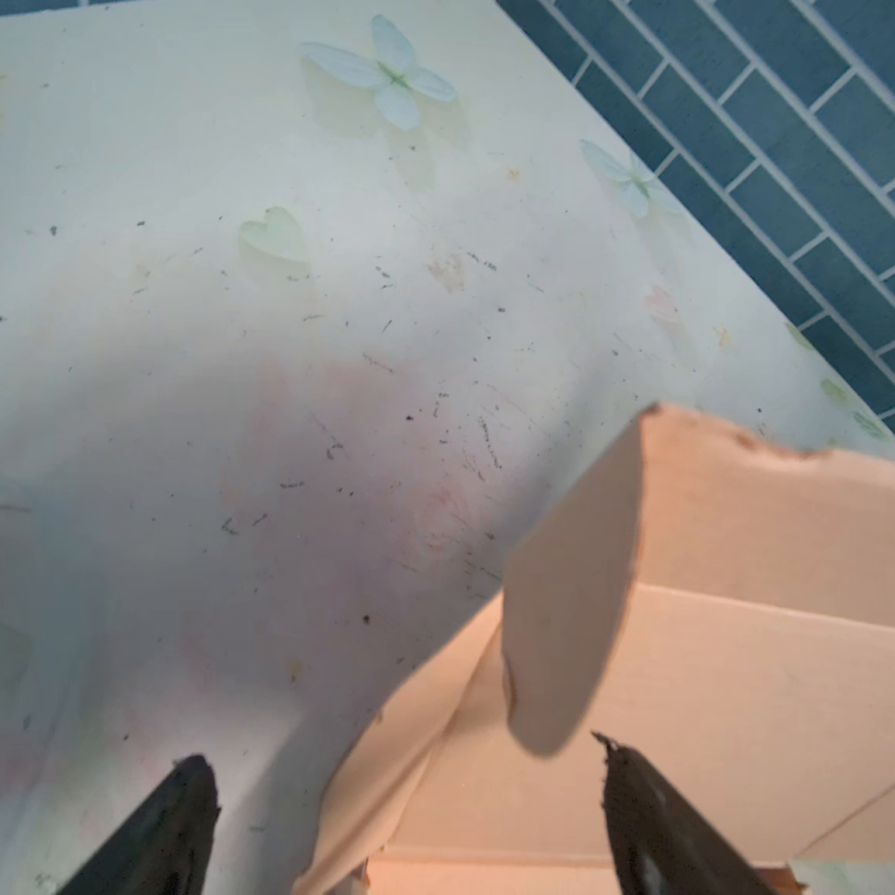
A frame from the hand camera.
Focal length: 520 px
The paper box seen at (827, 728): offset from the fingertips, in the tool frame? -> The gripper should go 111 mm to the right, 33 mm down and 31 mm forward.
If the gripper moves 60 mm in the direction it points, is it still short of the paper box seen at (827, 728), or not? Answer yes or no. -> No
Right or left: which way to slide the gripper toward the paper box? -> That's right.
